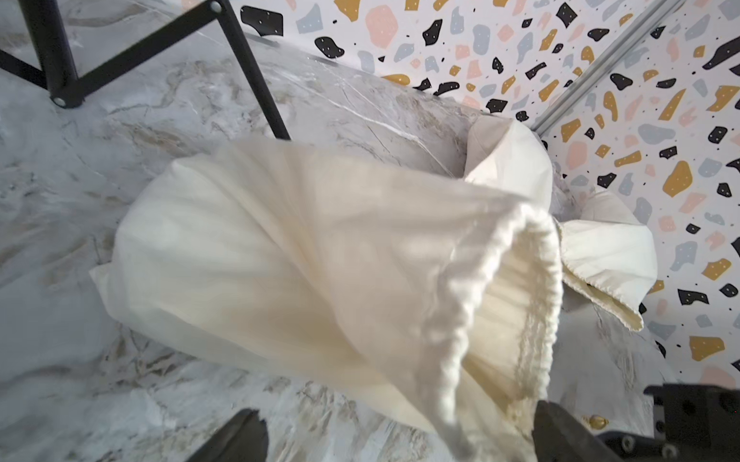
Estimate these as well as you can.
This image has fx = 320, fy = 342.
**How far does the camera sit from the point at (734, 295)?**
Approximately 49.3 cm.

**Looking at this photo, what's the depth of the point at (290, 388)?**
Approximately 25.9 cm.

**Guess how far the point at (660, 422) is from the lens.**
Approximately 15.5 cm.

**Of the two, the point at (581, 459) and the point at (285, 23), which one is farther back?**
The point at (285, 23).

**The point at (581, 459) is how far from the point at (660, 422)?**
Approximately 15.1 cm.

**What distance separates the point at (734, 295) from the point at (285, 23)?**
Approximately 83.9 cm.

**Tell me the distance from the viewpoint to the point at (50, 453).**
Approximately 19.4 cm.

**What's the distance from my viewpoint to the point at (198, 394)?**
Approximately 23.4 cm.

